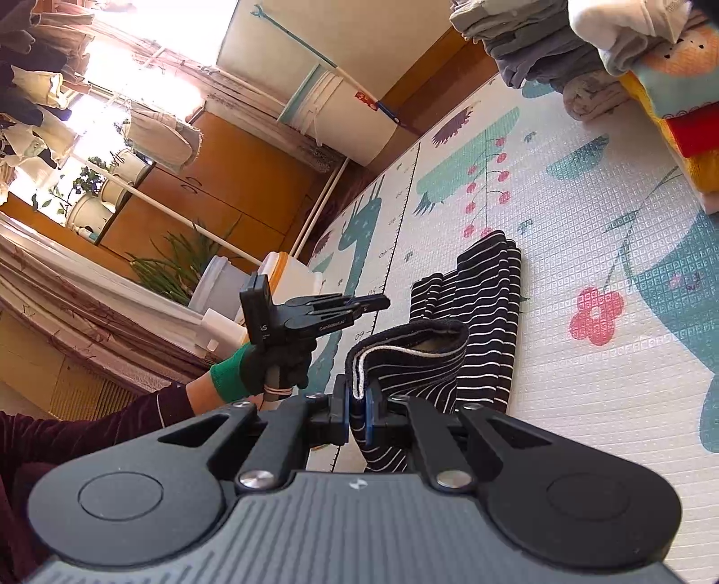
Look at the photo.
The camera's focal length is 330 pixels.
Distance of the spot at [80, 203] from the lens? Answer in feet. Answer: approximately 4.3 ft
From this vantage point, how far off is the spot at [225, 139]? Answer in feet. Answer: approximately 5.7 ft
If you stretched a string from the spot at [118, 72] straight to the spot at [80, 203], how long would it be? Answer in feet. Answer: approximately 2.8 ft
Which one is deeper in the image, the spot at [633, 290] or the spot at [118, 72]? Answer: the spot at [118, 72]
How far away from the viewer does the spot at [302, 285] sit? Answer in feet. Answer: approximately 3.4 ft
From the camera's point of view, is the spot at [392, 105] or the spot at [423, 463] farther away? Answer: the spot at [392, 105]
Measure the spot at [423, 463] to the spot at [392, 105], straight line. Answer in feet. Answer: approximately 5.6 ft
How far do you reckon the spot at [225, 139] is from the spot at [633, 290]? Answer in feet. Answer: approximately 6.8 ft
